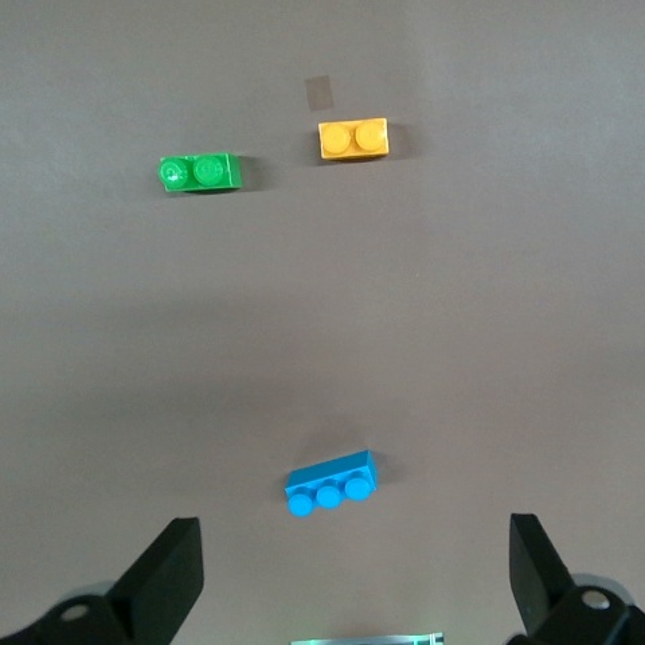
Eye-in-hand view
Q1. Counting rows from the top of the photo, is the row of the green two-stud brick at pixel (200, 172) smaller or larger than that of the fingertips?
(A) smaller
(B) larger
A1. A

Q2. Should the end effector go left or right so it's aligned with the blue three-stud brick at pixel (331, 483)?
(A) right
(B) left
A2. B

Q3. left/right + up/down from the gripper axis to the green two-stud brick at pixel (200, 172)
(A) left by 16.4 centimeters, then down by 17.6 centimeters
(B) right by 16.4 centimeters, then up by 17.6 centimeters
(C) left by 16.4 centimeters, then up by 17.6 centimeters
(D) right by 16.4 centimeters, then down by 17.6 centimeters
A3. C

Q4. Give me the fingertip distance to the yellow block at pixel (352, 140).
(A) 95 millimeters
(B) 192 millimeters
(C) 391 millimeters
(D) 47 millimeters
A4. C

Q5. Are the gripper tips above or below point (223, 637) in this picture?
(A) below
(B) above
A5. B

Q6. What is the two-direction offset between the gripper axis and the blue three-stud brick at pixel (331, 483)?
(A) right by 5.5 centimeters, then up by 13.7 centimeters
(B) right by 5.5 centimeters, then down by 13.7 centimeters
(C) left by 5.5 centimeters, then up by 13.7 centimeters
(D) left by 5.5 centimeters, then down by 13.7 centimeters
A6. D

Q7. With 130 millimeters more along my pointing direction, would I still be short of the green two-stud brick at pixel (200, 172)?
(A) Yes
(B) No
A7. A

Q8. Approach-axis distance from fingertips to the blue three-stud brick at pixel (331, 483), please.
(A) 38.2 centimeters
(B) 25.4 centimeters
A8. A

